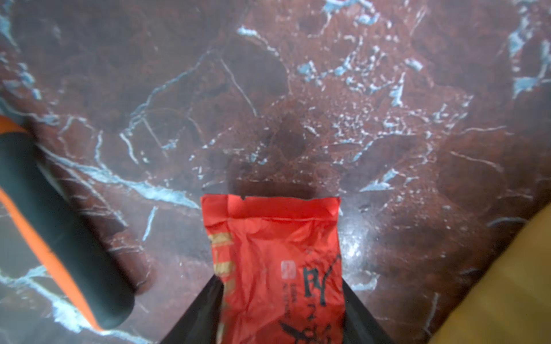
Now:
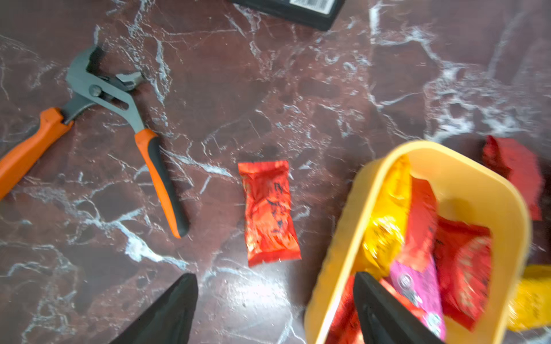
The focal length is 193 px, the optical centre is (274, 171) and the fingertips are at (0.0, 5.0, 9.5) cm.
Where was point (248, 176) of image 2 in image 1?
[230, 231]
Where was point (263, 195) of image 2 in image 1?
[271, 304]
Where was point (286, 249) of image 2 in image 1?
out of view
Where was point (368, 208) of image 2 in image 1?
out of view
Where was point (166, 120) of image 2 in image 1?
[33, 84]
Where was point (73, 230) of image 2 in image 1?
out of view
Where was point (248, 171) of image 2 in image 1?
[227, 220]
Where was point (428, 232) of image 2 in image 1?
out of view
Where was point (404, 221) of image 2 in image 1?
out of view
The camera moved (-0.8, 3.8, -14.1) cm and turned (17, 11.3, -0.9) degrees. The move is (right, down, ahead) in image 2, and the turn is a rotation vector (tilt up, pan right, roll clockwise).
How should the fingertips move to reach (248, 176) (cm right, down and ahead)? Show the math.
Same point in image 1: (230, 231)
Lens distortion: small
Corrected for the turn = (230, 231) rotated by (-17, -11.3, 0.9) degrees = (174, 309)
Disparity in y = 309 - 176 = 133 px
Pixels from centre = 309 - 171 = 138 px
Depth = (focal length * move down - pixels from centre * move ahead) / disparity = (193 * 3.8 - 138 * (-14.1)) / 133 = (733.4 - (-1945.8)) / 133 = 2679.2 / 133 = 20.1 cm
Right of the camera = (x - centre x) * depth / focal length = (248 - 274) * 20.1 / 193 = -2.7 cm
Down from the camera = (y - centre y) * depth / focal length = (176 - 171) * 20.1 / 193 = 0.5 cm
From the fingertips = (right, down, depth) - fingertips = (-2.7, 0.5, 20.1) - (0.0, 5.0, 9.5) = (-2.7, -4.5, 10.6) cm
Between the fingers? no
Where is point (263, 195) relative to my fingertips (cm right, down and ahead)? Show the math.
Same point in image 1: (271, 304)
Lens distortion: small
Corrected for the turn = (271, 304) rotated by (-17, -11.3, 0.9) degrees = (221, 420)
Disparity in y = 420 - 195 = 225 px
Pixels from centre = 420 - 171 = 249 px
Depth = (focal length * move down - pixels from centre * move ahead) / disparity = (193 * 3.8 - 249 * (-14.1)) / 225 = (733.4 - (-3510.9)) / 225 = 4244.3 / 225 = 18.9 cm
Right of the camera = (x - centre x) * depth / focal length = (263 - 274) * 18.9 / 193 = -1.1 cm
Down from the camera = (y - centre y) * depth / focal length = (195 - 171) * 18.9 / 193 = 2.4 cm
From the fingertips = (right, down, depth) - fingertips = (-1.1, 2.4, 18.9) - (0.0, 5.0, 9.5) = (-1.1, -2.6, 9.4) cm
Between the fingers? no
